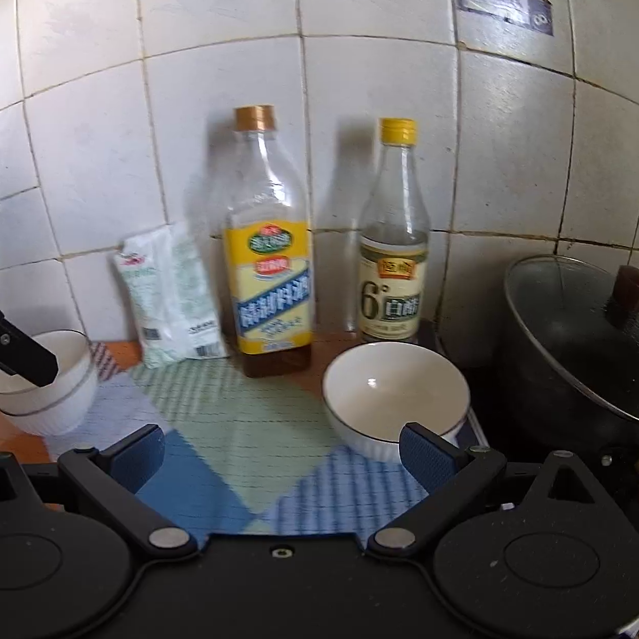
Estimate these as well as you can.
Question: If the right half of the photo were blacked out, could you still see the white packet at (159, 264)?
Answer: yes

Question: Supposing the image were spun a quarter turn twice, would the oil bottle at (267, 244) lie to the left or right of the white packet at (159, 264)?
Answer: left

